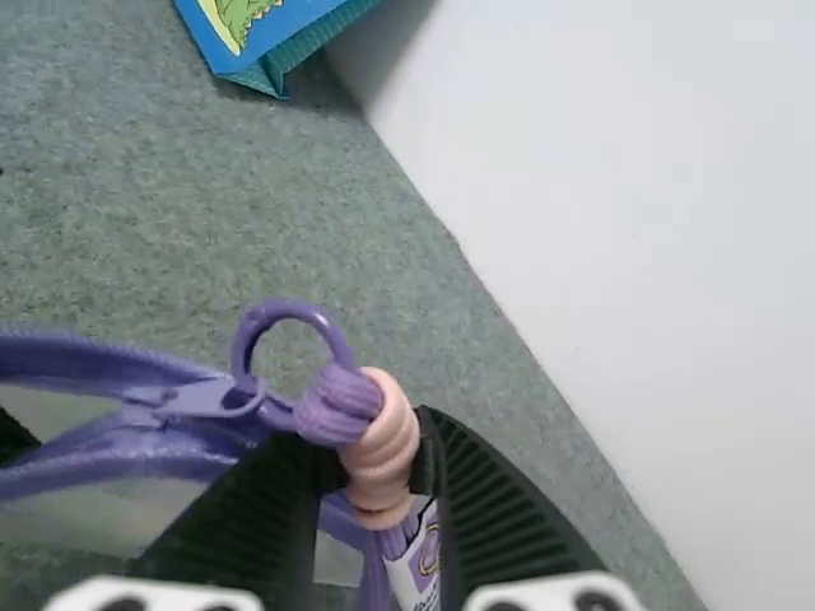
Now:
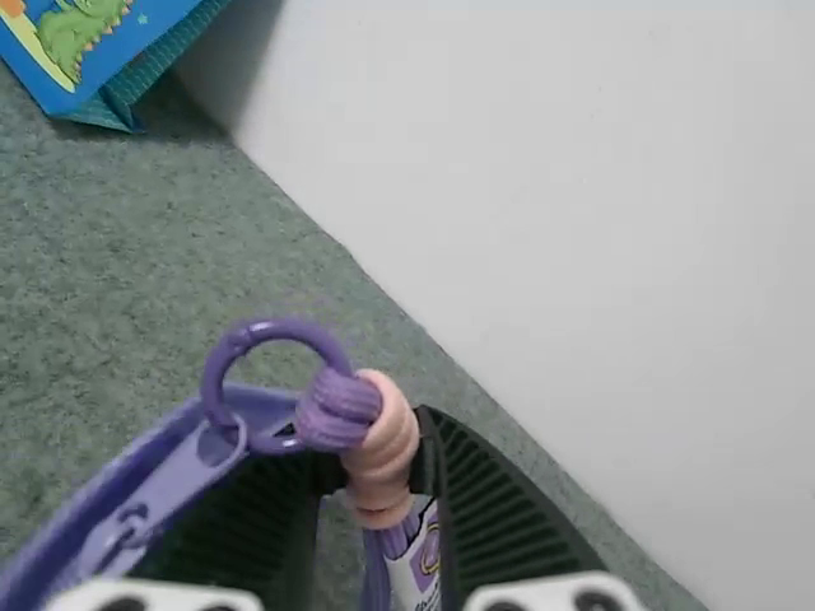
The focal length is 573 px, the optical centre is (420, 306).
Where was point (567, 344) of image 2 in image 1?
[659, 371]
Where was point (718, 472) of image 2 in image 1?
[792, 529]
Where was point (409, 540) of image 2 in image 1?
moved
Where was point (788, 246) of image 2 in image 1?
out of view
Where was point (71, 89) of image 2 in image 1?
[237, 52]
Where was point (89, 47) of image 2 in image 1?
[259, 16]
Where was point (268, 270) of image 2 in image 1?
[381, 247]
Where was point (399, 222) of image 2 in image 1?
[511, 221]
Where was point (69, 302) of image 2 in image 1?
[211, 248]
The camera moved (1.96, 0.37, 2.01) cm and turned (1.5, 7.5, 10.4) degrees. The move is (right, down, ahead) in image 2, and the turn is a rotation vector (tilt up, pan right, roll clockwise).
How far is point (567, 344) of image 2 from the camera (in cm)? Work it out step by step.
In image 1: (659, 371)
Lens distortion: small
With the camera's turn undone = (659, 371) rotated by (-1.5, -7.5, -10.4) degrees = (584, 347)
Disparity in x = 584 - 567 = 17 px
Pixels from centre = 584 - 420 = 164 px
Depth = (focal length · move right - pixels from centre · move ahead) / disparity = (573 · 1.96 - 164 · 2.01) / 17 = (1123.08 - 329.64) / 17 = 793.44 / 17 = 46.7 cm
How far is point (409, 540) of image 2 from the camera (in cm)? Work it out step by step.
In image 1: it moved, so can't triangulate
Depth ≈ 12.7 cm
